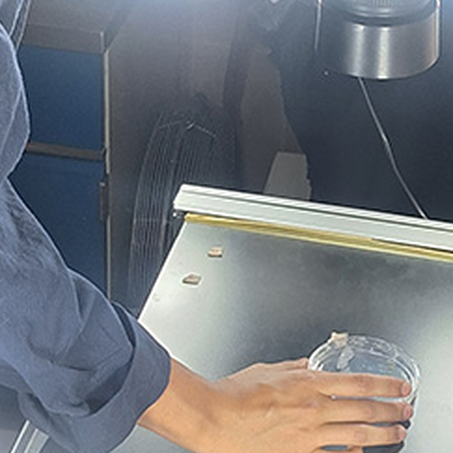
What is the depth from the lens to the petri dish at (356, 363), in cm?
121.8
